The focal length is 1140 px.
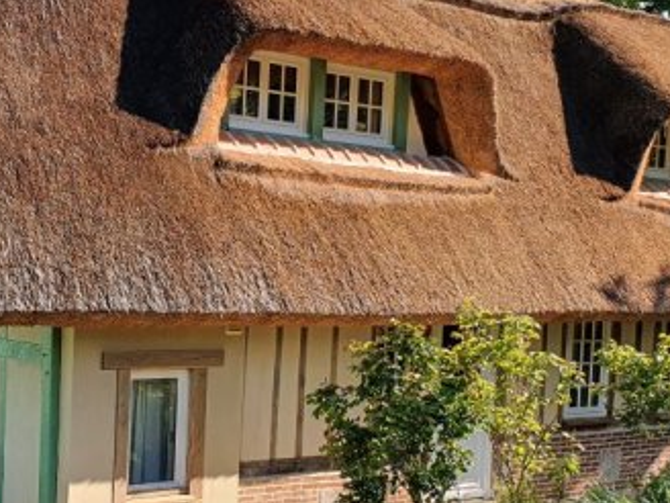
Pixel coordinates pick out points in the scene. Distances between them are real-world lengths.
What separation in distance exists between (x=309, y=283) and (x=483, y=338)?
1.47 meters

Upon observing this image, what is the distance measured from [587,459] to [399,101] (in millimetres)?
4275

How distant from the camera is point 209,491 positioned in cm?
899

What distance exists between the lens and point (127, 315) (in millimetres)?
7843

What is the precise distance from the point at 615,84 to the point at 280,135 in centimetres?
481

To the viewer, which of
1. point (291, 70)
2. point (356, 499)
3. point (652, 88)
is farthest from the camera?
point (652, 88)

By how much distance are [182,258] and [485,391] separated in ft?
7.90

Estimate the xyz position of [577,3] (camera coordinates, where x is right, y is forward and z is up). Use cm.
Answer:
(300, 1497, 307)

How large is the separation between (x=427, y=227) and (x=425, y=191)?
51cm

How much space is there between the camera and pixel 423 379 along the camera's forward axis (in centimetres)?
805

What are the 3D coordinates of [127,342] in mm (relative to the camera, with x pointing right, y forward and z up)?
(-1565, 8474, -684)

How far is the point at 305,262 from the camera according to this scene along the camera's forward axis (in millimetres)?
9216

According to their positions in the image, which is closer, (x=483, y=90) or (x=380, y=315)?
(x=380, y=315)

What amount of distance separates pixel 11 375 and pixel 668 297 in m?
6.95

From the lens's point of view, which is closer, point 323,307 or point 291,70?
point 323,307

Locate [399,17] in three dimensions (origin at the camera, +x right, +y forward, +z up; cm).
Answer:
(60, 1140, 224)

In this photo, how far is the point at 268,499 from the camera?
9.52m

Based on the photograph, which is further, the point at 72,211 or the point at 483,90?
the point at 483,90

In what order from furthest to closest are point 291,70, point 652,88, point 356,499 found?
point 652,88 > point 291,70 > point 356,499

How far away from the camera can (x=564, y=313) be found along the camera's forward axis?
1107cm

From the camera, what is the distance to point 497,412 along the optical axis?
8343 mm

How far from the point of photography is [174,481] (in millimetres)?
8884

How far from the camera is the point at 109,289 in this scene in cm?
783
